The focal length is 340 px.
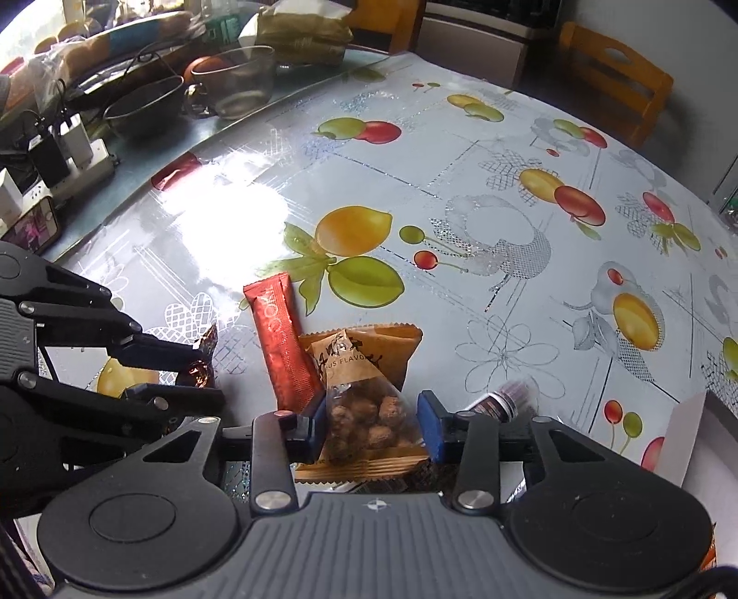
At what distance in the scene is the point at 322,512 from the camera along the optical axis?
0.173ft

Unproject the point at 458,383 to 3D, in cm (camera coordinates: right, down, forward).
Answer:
(4.9, 4.0, 19.9)

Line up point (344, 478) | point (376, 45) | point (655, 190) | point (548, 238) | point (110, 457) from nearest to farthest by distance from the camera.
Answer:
point (110, 457), point (344, 478), point (548, 238), point (655, 190), point (376, 45)

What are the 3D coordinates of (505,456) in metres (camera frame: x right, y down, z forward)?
(0.034, 0.037, 0.082)

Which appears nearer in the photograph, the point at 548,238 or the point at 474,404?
the point at 474,404

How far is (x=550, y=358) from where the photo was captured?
209 millimetres

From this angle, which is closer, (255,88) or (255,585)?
(255,585)

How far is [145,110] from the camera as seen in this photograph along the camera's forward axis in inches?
11.95

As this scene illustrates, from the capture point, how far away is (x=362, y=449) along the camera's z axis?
128 mm

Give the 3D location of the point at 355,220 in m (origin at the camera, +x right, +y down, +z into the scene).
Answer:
(-0.017, -0.078, 0.266)

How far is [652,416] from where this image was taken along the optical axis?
18.4 cm

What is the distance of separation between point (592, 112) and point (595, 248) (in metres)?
1.08

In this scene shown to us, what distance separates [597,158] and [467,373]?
388mm

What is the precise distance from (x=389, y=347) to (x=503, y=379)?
0.09 meters

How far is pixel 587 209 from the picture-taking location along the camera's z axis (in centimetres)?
29.6

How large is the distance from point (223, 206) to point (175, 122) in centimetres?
26.1

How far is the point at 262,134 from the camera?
1.102 ft

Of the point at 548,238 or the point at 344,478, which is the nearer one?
the point at 344,478

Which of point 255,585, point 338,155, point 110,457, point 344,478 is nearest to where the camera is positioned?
point 255,585

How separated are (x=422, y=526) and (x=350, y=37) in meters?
0.62

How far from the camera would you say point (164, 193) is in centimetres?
28.1

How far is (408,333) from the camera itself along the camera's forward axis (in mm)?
157

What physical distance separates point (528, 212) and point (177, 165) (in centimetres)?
35.9
